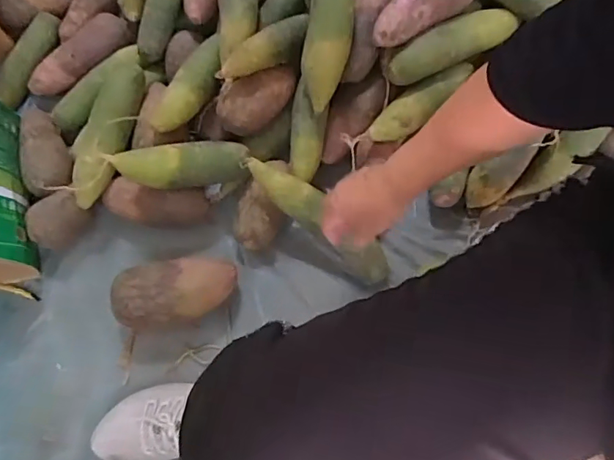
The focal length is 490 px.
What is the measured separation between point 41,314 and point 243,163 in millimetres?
366

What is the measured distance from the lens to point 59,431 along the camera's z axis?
651 millimetres

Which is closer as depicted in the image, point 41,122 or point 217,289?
point 217,289

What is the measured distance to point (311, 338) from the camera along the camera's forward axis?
11.43 inches

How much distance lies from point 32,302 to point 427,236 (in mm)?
581

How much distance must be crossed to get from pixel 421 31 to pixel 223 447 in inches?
24.06

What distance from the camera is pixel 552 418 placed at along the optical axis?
303mm

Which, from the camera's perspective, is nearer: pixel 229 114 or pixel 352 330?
pixel 352 330

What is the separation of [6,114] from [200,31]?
31.7 cm

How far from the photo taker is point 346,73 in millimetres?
709

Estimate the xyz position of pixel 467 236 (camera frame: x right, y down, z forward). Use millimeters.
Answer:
(231, 10, 714)

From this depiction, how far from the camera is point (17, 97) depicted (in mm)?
783

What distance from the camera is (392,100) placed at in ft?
2.35

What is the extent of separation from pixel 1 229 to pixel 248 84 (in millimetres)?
376

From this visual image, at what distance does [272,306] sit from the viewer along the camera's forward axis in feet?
2.34

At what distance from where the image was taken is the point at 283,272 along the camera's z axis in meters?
0.72

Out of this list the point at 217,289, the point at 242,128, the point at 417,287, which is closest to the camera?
the point at 417,287

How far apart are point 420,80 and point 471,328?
49.1 centimetres

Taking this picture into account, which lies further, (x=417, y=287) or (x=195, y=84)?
(x=195, y=84)

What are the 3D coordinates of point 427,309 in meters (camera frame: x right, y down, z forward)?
(0.075, 0.050, 0.310)

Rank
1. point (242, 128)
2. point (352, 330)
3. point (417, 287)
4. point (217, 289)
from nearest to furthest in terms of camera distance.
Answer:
point (352, 330) → point (417, 287) → point (217, 289) → point (242, 128)

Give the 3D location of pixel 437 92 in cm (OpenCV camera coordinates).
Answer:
(18.6, -19.6, 70.6)

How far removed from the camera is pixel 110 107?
67.8 cm
